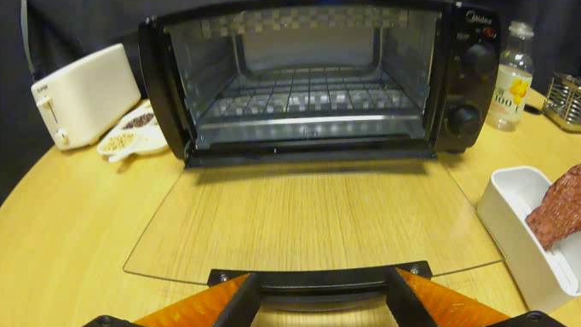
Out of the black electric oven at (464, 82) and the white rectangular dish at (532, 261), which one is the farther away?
black electric oven
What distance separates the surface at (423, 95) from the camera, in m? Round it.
0.23
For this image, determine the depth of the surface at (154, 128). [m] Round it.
0.38
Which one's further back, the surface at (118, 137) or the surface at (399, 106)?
surface at (118, 137)
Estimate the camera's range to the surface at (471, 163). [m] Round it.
0.26
